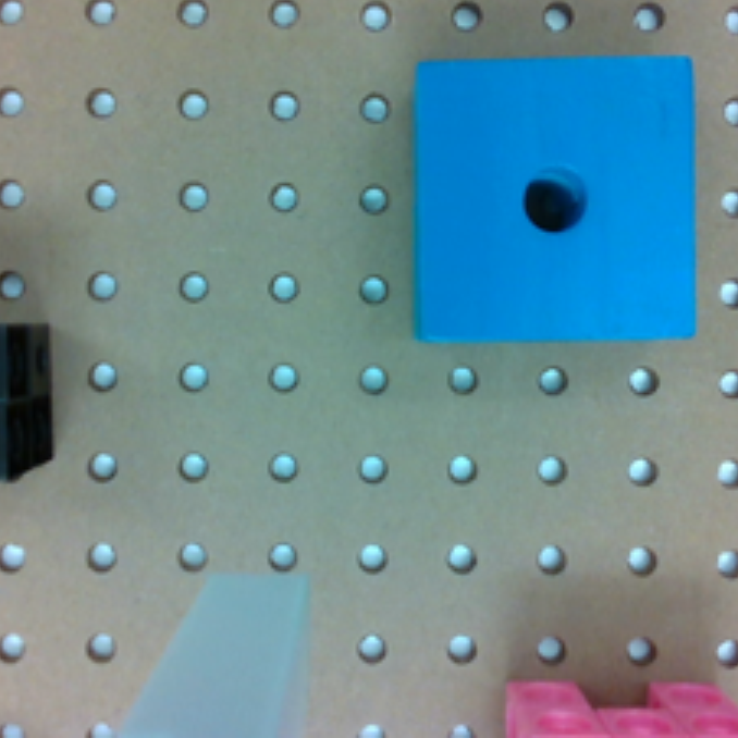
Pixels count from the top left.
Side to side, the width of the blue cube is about 0.069m.
